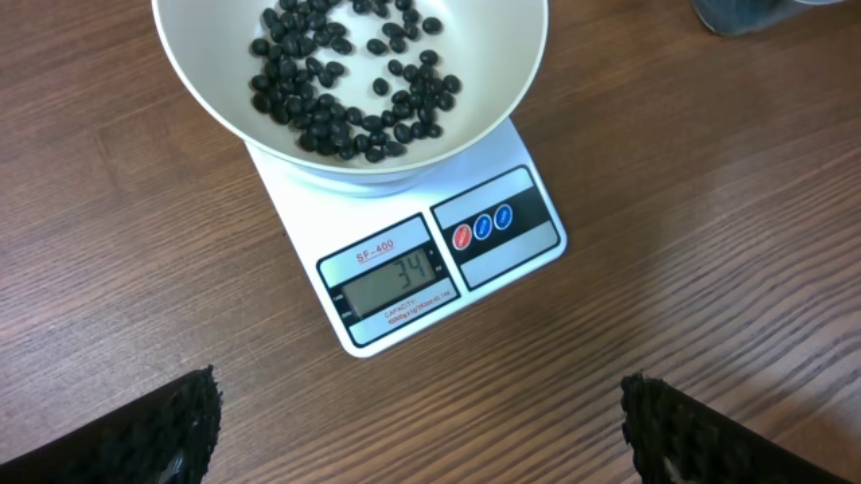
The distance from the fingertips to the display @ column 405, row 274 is 0.160 m.
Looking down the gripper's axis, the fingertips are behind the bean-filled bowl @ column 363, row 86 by 0.189 m.
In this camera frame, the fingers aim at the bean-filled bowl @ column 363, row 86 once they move up.
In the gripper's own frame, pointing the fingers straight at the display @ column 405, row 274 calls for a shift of 0.015 m left and 0.056 m down.
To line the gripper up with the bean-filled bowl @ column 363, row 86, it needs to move 0.038 m left.
